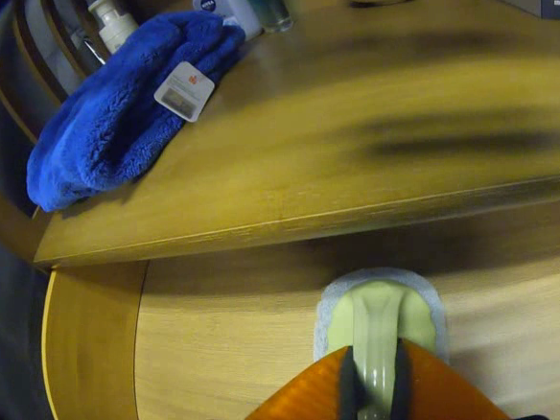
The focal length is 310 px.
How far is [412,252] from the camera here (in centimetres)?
19.2

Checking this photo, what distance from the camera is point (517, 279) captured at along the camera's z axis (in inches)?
5.81

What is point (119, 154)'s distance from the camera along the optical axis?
175 mm

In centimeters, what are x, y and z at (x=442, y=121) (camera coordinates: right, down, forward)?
(6.3, -4.3, 11.1)

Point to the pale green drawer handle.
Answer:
(375, 326)

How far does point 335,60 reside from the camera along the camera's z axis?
186 millimetres

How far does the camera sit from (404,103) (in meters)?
0.128

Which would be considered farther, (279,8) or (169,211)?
(279,8)

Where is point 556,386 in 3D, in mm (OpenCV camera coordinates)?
(148, 121, 98)

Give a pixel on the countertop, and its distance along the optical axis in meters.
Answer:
(425, 127), 0.113 meters

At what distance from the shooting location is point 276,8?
11.12 inches

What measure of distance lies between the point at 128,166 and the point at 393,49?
185 millimetres

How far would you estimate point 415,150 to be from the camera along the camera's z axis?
107 millimetres

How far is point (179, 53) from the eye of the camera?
19.3cm

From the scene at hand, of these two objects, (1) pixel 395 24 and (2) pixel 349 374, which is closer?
(2) pixel 349 374

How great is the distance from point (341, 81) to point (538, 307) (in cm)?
19.5

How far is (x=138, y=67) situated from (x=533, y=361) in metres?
0.319
